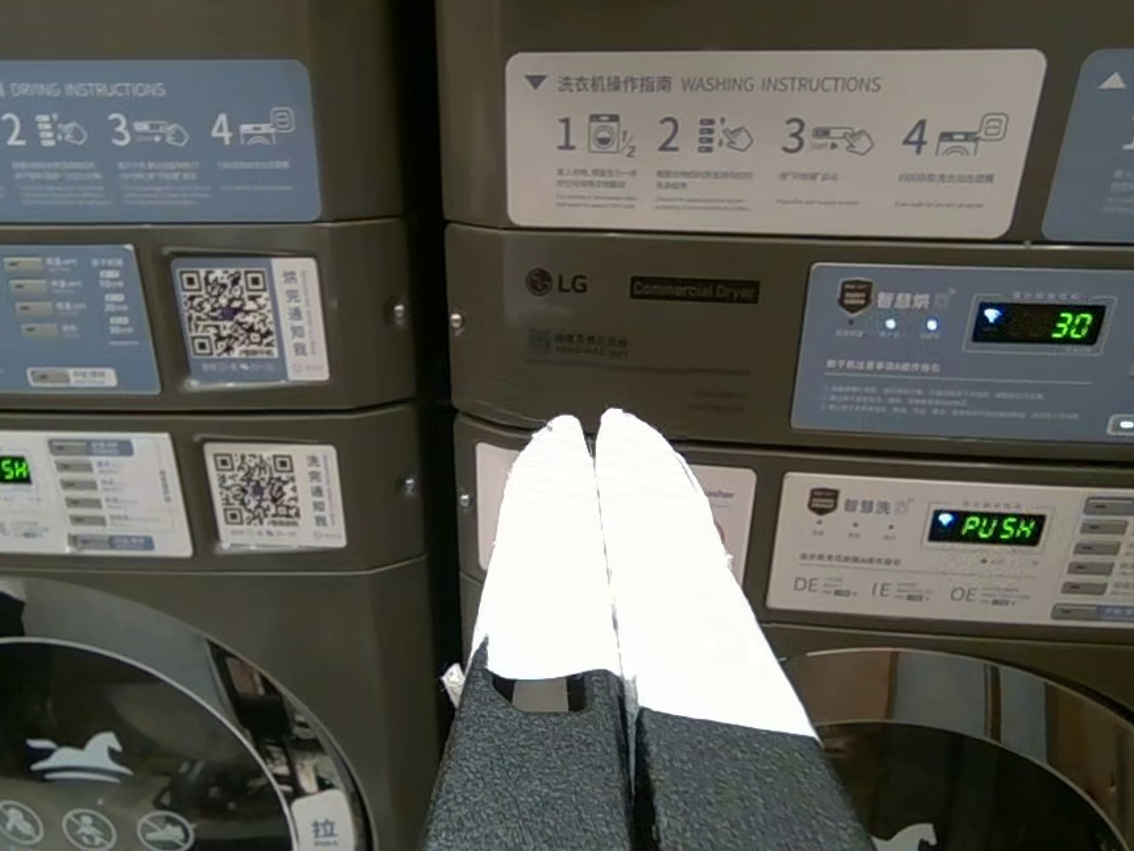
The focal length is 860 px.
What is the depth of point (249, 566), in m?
0.676
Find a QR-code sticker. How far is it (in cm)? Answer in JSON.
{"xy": [274, 483], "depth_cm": 64.6}
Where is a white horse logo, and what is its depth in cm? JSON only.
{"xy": [75, 763], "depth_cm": 79.4}
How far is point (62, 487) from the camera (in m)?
0.647
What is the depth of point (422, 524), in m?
0.686
